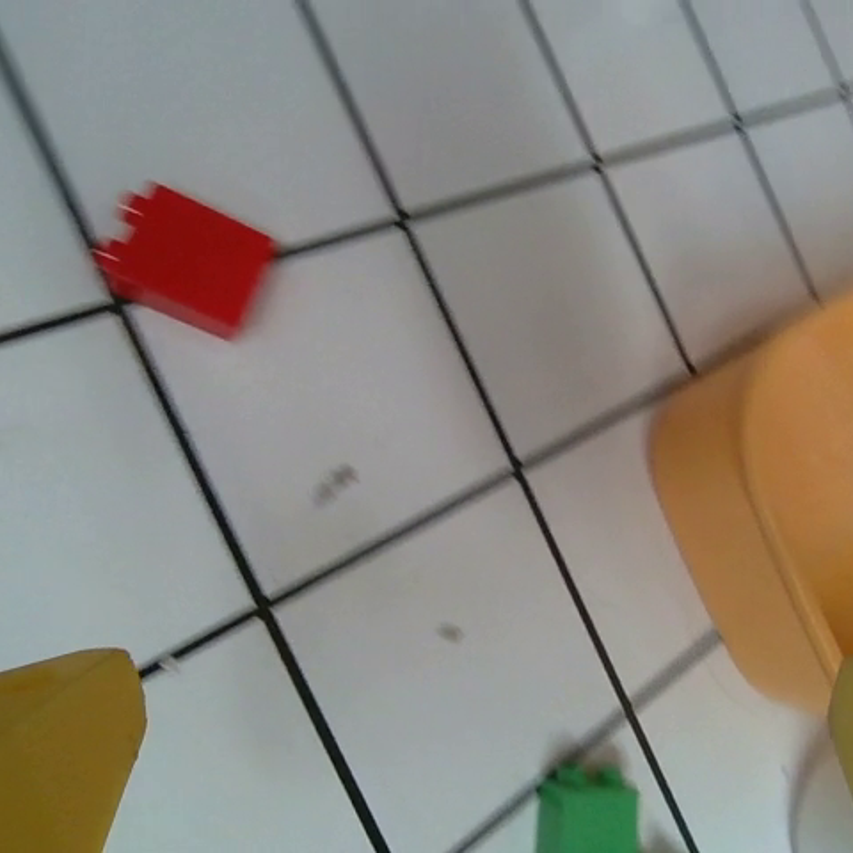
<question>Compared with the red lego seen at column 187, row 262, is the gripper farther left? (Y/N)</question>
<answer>N</answer>
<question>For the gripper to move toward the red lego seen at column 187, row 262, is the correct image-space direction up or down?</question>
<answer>up</answer>
